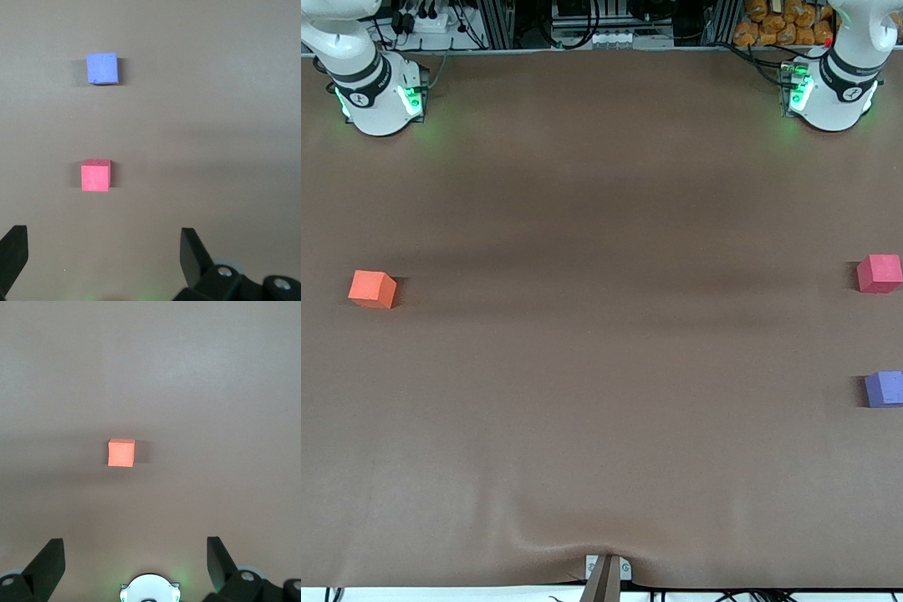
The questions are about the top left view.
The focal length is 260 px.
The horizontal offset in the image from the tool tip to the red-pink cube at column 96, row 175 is 0.045 m left.
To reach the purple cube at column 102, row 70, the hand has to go left.
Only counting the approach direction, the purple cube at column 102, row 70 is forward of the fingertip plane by 0.395 m.
